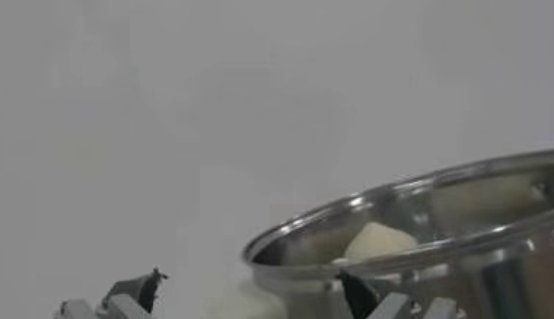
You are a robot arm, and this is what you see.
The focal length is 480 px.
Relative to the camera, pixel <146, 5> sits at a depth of 0.660m.
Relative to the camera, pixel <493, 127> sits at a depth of 0.766m.
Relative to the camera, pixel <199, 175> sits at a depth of 0.684m.
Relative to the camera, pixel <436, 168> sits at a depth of 0.753m.
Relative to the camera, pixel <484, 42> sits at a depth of 0.758m.
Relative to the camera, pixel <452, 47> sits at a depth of 0.748m.
